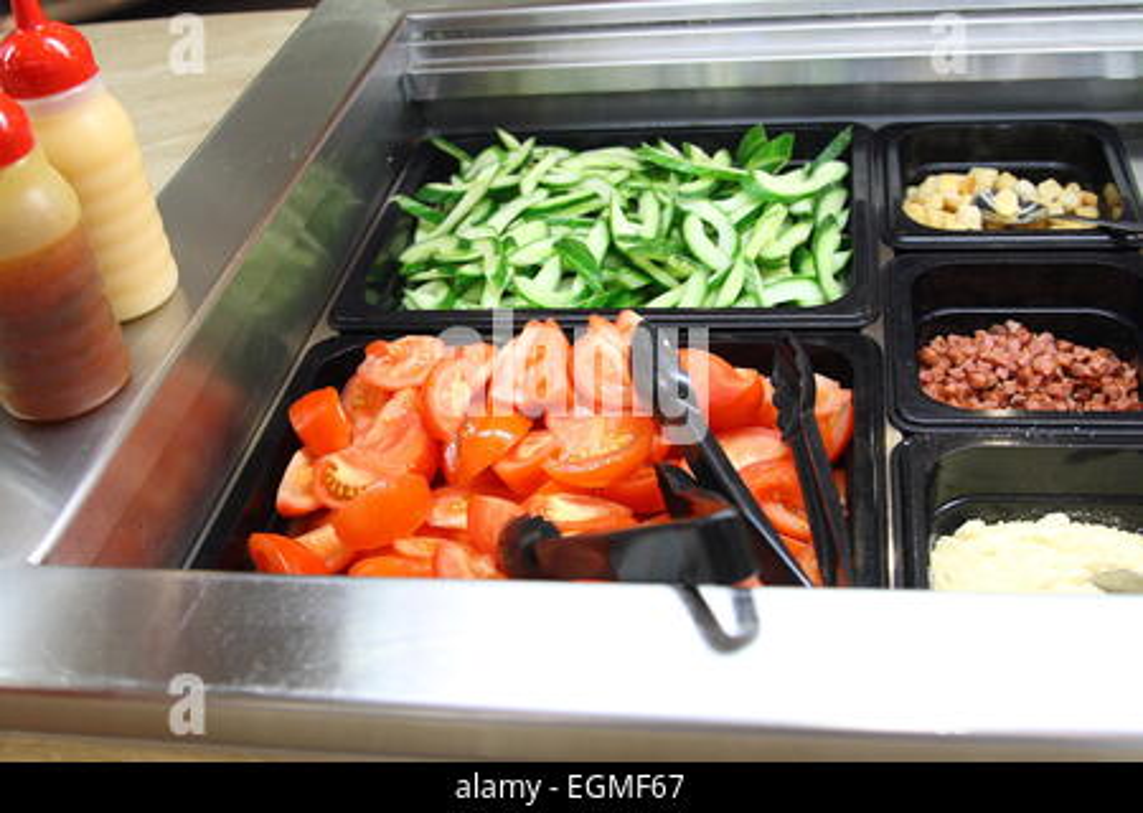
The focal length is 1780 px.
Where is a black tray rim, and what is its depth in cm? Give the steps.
Location: (735, 318)
Endpoints: (344, 262), (877, 237)
Size in pixels = sqrt((877 - 344)^2 + (262 - 237)^2) = 534 px
Real size ≈ 31.6 cm
Depth = focal length * real size / size in pixels = 1780 * 31.6 / 534 = 105.3 cm
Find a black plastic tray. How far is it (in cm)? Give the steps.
Location: (732, 346)
Endpoints: (240, 468), (880, 428)
Size in pixels = sqrt((880 - 240)^2 + (468 - 428)^2) = 641 px
Real size ≈ 34.1 cm
Depth = focal length * real size / size in pixels = 1780 * 34.1 / 641 = 94.7 cm
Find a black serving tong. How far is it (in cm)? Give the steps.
Location: (692, 501)
Endpoints: (519, 577), (732, 466)
Size in pixels = sqrt((732 - 519)^2 + (577 - 466)^2) = 240 px
Real size ≈ 10.4 cm
Depth = focal length * real size / size in pixels = 1780 * 10.4 / 240 = 77.1 cm
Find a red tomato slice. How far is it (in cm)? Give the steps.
Location: (580, 511)
Endpoints: (524, 504), (633, 519)
Size in pixels = sqrt((633 - 524)^2 + (519 - 504)^2) = 110 px
Real size ≈ 5.5 cm
Depth = focal length * real size / size in pixels = 1780 * 5.5 / 110 = 89.0 cm
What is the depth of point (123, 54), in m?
1.38
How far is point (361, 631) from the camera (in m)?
0.73
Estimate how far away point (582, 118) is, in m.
1.23
